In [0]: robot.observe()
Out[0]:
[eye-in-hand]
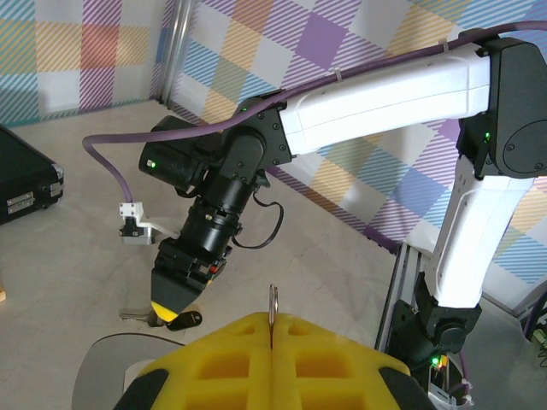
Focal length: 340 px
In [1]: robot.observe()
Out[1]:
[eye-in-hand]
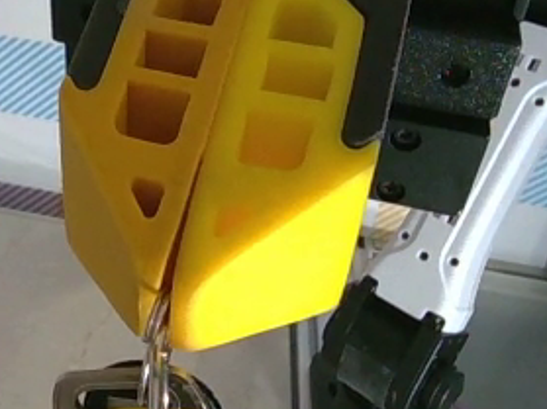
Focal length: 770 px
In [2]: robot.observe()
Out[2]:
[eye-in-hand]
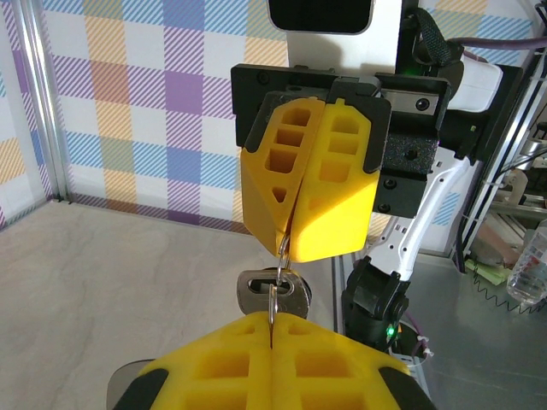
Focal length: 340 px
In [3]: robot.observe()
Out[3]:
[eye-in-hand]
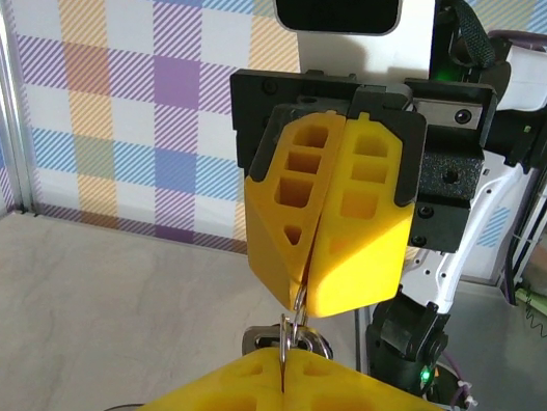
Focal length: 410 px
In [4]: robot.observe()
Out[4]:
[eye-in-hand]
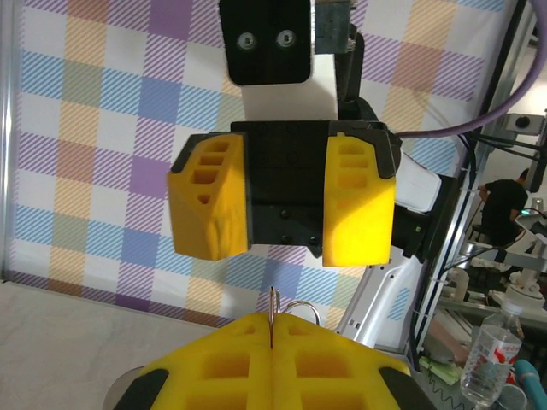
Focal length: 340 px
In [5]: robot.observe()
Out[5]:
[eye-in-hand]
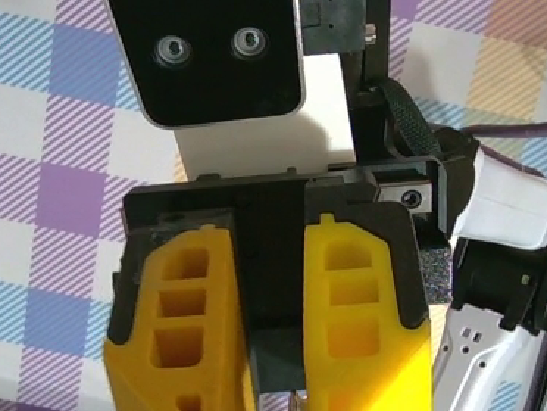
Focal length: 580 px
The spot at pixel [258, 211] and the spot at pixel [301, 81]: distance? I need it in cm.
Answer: Around 3.7 cm
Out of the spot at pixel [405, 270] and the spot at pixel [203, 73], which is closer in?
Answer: The spot at pixel [405, 270]
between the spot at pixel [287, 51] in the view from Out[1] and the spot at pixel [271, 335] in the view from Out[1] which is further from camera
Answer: The spot at pixel [271, 335] in the view from Out[1]
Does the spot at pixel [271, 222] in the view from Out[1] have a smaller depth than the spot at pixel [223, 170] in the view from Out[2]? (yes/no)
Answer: Yes
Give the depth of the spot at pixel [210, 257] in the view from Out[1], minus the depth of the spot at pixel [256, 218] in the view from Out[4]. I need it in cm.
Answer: -7.9 cm
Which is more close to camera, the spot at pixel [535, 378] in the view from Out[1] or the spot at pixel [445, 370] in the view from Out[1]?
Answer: The spot at pixel [445, 370] in the view from Out[1]
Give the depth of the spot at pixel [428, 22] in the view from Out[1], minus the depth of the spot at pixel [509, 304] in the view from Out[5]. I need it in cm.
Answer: -30.5 cm
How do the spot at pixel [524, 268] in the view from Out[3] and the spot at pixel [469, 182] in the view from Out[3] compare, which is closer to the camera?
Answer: The spot at pixel [469, 182] in the view from Out[3]
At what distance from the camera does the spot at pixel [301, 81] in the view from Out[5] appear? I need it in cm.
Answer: Around 15.1 cm
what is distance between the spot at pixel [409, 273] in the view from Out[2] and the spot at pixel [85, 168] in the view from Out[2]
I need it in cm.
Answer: Around 81.8 cm
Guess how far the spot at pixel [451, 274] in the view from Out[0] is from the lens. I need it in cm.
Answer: Around 41.2 cm
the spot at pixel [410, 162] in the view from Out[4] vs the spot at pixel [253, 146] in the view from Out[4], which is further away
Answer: The spot at pixel [410, 162] in the view from Out[4]
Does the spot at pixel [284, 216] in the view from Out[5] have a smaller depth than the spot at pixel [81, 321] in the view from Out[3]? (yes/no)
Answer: Yes
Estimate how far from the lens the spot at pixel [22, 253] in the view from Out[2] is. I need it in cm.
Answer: Around 66.0 cm
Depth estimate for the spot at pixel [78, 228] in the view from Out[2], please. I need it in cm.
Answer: Around 75.6 cm
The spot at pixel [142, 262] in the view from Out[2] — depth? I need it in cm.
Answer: Around 68.2 cm
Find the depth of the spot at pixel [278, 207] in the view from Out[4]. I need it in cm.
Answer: Around 17.9 cm
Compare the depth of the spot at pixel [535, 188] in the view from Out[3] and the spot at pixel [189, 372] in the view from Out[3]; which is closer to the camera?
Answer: The spot at pixel [189, 372] in the view from Out[3]
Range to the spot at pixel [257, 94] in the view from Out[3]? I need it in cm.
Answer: Around 16.1 cm
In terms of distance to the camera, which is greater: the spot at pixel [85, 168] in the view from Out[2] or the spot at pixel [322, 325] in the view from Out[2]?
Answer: The spot at pixel [85, 168] in the view from Out[2]
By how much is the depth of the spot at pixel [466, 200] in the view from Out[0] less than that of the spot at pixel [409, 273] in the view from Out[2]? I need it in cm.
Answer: 12.6 cm
